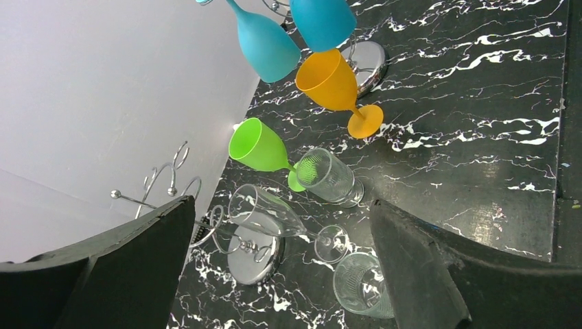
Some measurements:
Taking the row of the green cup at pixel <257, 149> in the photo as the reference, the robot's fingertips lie below it.
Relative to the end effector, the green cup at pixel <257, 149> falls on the left.
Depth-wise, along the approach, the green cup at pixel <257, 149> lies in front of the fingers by 10 in.
